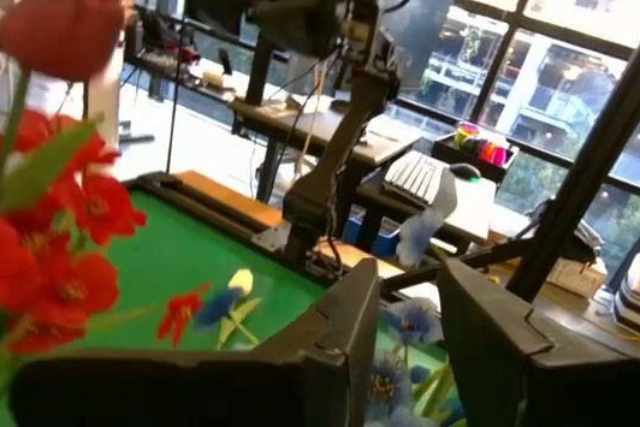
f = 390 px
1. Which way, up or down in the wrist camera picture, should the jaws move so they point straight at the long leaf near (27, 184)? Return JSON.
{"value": "up"}
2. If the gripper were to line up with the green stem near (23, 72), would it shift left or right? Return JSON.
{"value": "left"}
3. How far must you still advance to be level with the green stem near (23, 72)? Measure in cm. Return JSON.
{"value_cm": 6.3}
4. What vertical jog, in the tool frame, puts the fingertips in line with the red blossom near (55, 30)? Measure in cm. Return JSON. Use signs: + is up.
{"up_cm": 7.1}
